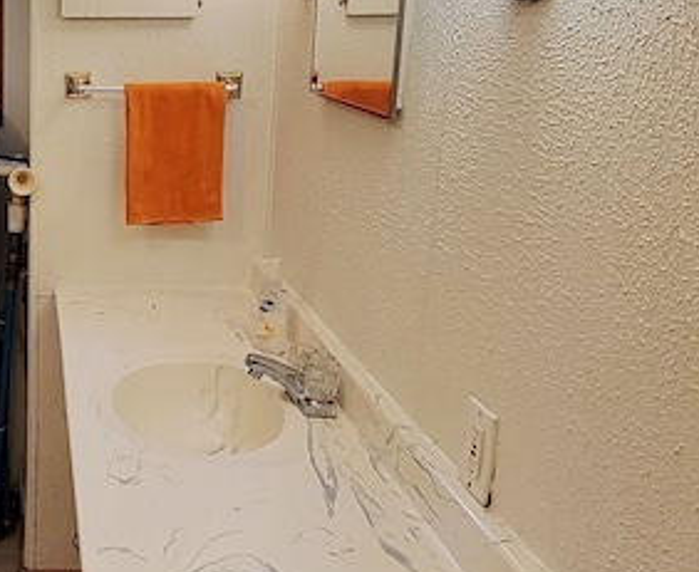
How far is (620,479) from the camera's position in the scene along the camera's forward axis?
84 centimetres

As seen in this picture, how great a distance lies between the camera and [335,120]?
1608 millimetres

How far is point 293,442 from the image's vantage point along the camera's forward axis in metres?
1.42

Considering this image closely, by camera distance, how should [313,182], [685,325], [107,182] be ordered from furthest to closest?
1. [107,182]
2. [313,182]
3. [685,325]

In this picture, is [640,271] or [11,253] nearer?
[640,271]

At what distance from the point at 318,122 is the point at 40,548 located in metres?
1.43

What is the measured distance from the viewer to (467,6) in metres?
1.09

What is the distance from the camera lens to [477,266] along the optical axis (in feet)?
3.60

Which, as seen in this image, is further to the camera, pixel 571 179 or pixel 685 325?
pixel 571 179

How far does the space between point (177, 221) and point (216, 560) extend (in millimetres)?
1117

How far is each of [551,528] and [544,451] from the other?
80mm

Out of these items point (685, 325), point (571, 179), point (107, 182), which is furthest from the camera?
point (107, 182)

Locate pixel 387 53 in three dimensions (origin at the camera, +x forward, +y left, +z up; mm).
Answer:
(1310, -60, 373)

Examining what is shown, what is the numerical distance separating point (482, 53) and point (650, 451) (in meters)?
0.53

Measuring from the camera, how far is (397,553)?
1133mm

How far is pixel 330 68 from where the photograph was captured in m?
1.59

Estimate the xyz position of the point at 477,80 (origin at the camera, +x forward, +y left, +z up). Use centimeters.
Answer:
(108, -16, 27)

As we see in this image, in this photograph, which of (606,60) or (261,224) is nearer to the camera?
(606,60)

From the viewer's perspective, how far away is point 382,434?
1.36 m

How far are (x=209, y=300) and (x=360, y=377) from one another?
74cm

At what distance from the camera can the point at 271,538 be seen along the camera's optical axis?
113 centimetres

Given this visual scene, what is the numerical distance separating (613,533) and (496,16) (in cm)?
60

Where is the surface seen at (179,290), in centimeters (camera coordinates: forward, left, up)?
(214, 44, -1)
